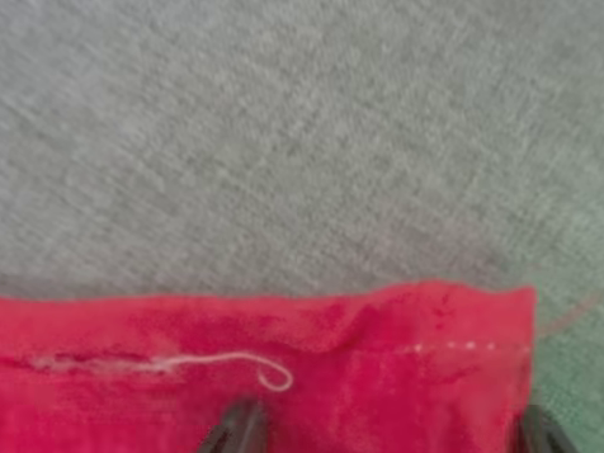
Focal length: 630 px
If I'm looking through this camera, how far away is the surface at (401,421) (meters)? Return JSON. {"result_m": 0.088}
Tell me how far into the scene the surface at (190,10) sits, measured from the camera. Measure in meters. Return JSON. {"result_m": 0.106}
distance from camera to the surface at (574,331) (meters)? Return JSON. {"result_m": 0.087}
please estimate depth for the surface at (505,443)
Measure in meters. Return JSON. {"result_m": 0.086}
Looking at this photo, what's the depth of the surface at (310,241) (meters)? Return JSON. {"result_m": 0.095}
